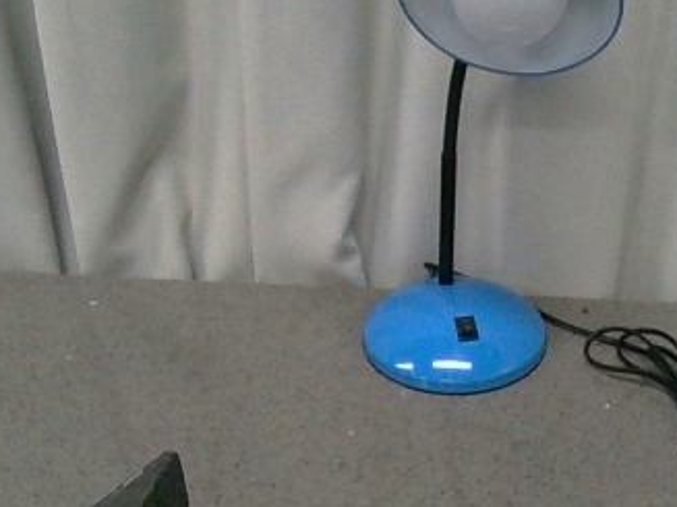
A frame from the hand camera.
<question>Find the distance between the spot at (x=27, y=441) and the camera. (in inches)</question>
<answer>Around 21.5 inches</answer>
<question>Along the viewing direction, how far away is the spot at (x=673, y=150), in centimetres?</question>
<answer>Around 60.8 centimetres</answer>
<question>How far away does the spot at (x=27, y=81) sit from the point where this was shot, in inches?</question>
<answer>Around 26.8 inches</answer>
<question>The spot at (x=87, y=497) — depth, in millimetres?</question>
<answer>Around 497 millimetres</answer>
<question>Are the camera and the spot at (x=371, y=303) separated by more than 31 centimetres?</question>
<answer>Yes</answer>
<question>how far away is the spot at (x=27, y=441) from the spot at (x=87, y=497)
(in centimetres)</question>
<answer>Around 7.4 centimetres</answer>
